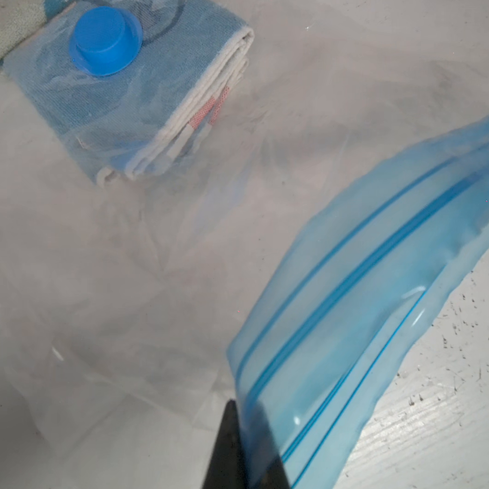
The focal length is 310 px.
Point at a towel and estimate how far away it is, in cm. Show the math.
Pixel: (137, 118)
Edges: (58, 136), (221, 7)
Size in the image = √((221 - 58)² + (136 - 7)²) = 208 px
Real size ≈ 14.8 cm
Distance = focal length · real size / size in the image = 310 · 14.8 / 208 = 22.1 cm
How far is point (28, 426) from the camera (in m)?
0.198
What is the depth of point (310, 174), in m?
0.229
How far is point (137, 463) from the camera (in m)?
0.193
